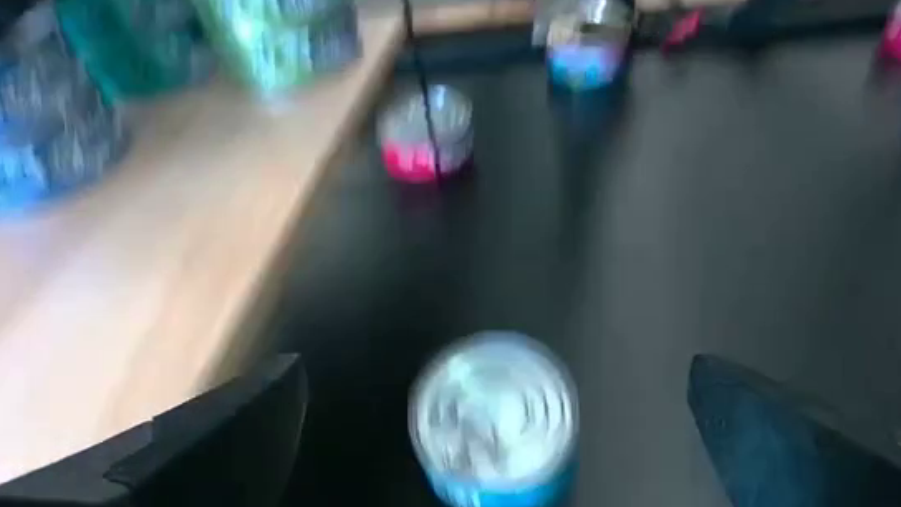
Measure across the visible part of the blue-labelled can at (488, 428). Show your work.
Actual size ≈ 8.2 cm
Opposite edges: (409, 428), (577, 428)
Apparent size = 577 - 409 = 168 px
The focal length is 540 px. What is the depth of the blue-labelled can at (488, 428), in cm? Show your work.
Distance = focal length * actual size / apparent size = 540 * 8.2 / 168 = 26.4 cm
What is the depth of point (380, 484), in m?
0.29
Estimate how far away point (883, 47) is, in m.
0.51
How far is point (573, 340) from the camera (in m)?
0.33
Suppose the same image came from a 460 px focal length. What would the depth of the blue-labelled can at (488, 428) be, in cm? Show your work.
Distance = focal length * actual size / apparent size = 460 * 8.2 / 168 = 22.5 cm
